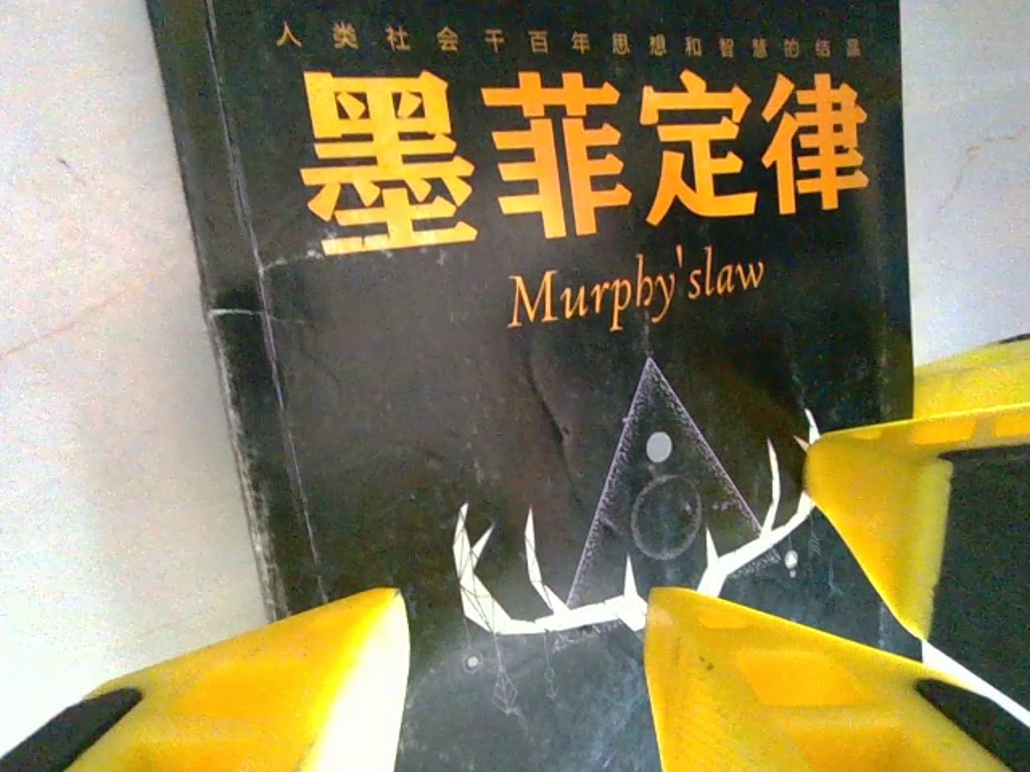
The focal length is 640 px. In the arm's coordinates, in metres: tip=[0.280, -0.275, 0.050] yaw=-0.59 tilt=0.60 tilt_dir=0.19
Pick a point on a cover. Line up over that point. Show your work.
Cover: pixel (547, 322)
Going straight down, the gripper lands at: (476, 578)
Offset right in the picture ≈ 0.014 m
Offset up in the picture ≈ 0.046 m
Picture right, in the arm's axes = (cos(yaw), sin(yaw)) = (cos(-0.59), sin(-0.59)) = (0.831, -0.556)
Picture up, in the arm's axes = (-sin(yaw), cos(yaw)) = (0.556, 0.831)
Move = offset right · picture right + offset up · picture up = 0.014 · (0.831, -0.556) + 0.046 · (0.556, 0.831) = (0.037, 0.030) m
New position = tip + move = (0.280, -0.275) + (0.037, 0.030) = (0.317, -0.245) m
Length of the move = √(0.037² + 0.030²) = 0.048 m
Lined up already (within 0.02 m)? 0.048 ≥ 0.02, so no
